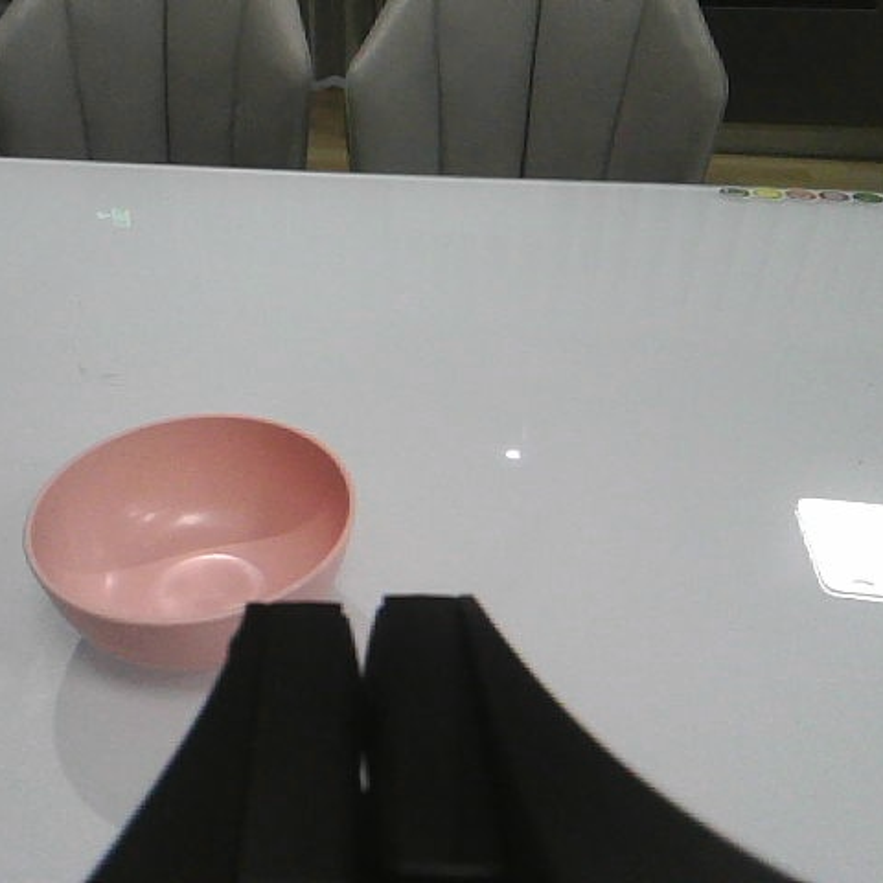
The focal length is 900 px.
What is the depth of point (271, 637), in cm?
10.3
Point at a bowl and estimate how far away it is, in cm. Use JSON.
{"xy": [188, 519], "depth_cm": 42.4}
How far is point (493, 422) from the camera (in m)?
0.524
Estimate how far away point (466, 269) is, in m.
0.697
